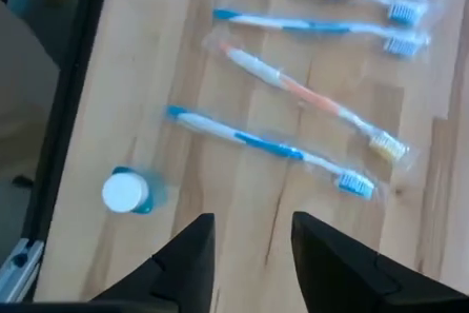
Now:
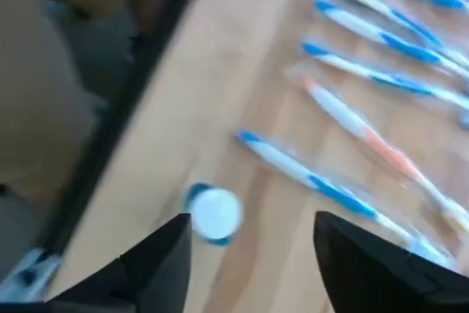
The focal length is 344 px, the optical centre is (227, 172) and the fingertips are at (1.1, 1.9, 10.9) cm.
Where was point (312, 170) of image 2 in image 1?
[240, 129]
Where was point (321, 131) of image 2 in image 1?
[246, 89]
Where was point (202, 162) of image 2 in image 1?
[141, 141]
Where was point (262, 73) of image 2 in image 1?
[182, 48]
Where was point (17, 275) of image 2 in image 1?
[12, 260]
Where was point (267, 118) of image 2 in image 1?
[193, 89]
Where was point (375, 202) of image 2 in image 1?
[303, 145]
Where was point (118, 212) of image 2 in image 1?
[81, 198]
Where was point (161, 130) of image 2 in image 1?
[102, 122]
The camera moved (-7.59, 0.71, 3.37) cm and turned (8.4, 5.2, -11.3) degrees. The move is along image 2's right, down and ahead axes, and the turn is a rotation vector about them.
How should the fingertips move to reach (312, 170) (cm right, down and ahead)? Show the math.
Match in image 1: (240, 129)
Lens distortion: small
Corrected for the turn = (240, 129) rotated by (-8.4, -5.2, 11.3) degrees = (212, 180)
Disparity in x = 212 − 312 = -100 px
Pixels from centre = 212 − 227 = -15 px
Depth = (focal length × move right − pixels from centre × move ahead) / disparity = (344 × (-7.59) − (-15) × 3.37) / (-100) = (-2610.96 − (-50.55)) / (-100) = -2560.41 / (-100) = 25.6 cm
Right of the camera = (x − centre x) × depth / focal length = (312 − 227) × 25.6 / 344 = 6.3 cm
Down from the camera = (y − centre y) × depth / focal length = (170 − 172) × 25.6 / 344 = -0.1 cm
From the fingertips = (right, down, depth) − fingertips = (6.3, -0.1, 25.6) − (1.1, 1.9, 10.9) = (5.2, -2.0, 14.7) cm
Would the fingertips close on that exact spot? no
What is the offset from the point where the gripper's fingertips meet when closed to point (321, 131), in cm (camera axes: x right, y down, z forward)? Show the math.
Match in image 1: (246, 89)
Lens distortion: small
Corrected for the turn = (246, 89) rotated by (-8.4, -5.2, 11.3) degrees = (225, 143)
Disparity in x = 225 − 321 = -96 px
Pixels from centre = 225 − 227 = -2 px
Depth = (focal length × move right − pixels from centre × move ahead) / disparity = (344 × (-7.59) − (-2) × 3.37) / (-96) = (-2610.96 − (-6.74)) / (-96) = -2604.22 / (-96) = 27.1 cm
Right of the camera = (x − centre x) × depth / focal length = (321 − 227) × 27.1 / 344 = 7.4 cm
Down from the camera = (y − centre y) × depth / focal length = (131 − 172) × 27.1 / 344 = -3.2 cm
From the fingertips = (right, down, depth) − fingertips = (7.4, -3.2, 27.1) − (1.1, 1.9, 10.9) = (6.3, -5.1, 16.2) cm
Would the fingertips close on that exact spot? no
